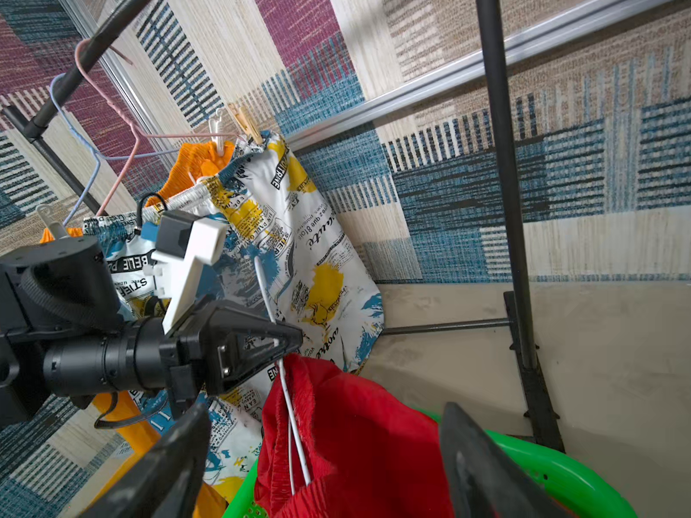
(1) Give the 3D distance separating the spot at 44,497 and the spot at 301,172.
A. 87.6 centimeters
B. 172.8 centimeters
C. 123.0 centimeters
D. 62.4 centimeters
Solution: A
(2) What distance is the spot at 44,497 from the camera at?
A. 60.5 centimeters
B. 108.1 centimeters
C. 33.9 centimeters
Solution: A
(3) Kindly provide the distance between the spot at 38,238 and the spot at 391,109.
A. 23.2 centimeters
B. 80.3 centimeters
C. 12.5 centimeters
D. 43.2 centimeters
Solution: B
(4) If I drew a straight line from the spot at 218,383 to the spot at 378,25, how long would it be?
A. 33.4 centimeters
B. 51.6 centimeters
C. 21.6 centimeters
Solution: B
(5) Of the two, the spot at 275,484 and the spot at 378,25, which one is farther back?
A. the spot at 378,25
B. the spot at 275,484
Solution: A
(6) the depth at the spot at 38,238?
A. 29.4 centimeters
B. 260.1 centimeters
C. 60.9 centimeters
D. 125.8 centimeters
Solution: C
